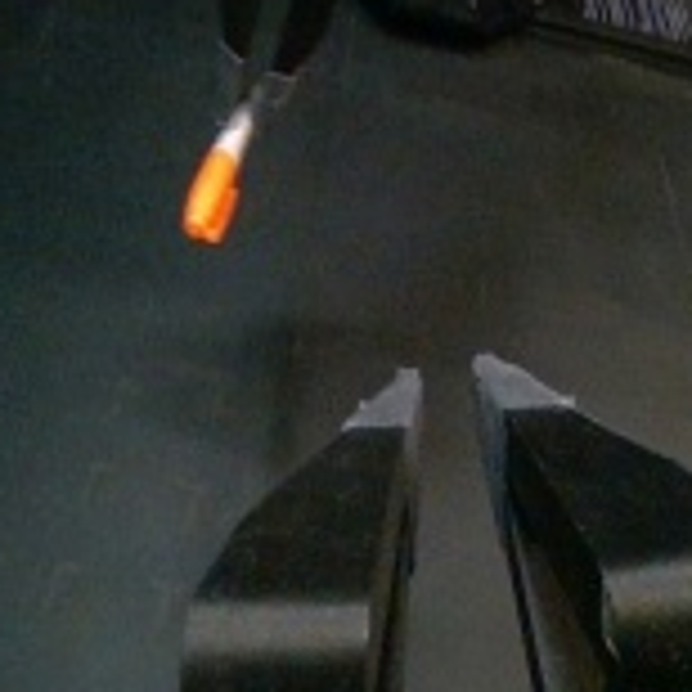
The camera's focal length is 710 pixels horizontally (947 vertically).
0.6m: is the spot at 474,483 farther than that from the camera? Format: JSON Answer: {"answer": false}
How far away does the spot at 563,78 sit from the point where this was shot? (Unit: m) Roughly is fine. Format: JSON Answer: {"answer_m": 0.64}
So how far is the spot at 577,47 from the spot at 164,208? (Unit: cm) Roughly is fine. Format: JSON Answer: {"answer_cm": 43}
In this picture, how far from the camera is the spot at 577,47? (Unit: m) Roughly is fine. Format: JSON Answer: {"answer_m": 0.68}
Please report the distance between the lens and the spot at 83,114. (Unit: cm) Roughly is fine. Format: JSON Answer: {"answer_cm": 54}
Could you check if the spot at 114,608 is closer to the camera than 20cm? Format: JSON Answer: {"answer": false}
